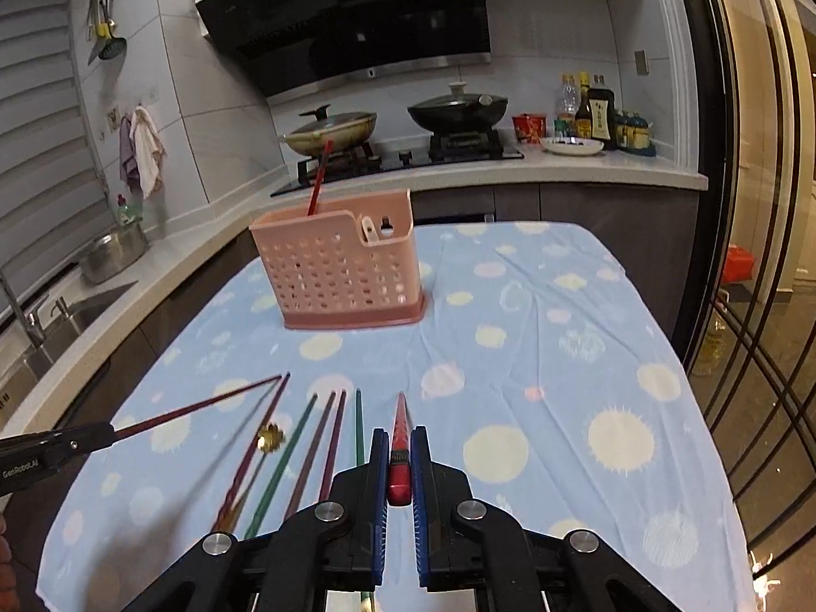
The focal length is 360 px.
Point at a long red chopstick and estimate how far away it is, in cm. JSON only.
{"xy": [251, 450], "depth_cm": 31.2}
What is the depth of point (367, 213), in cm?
40.6
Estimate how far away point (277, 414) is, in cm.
34.4
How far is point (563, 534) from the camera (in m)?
0.205
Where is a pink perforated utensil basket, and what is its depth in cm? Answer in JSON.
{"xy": [332, 279], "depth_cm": 40.3}
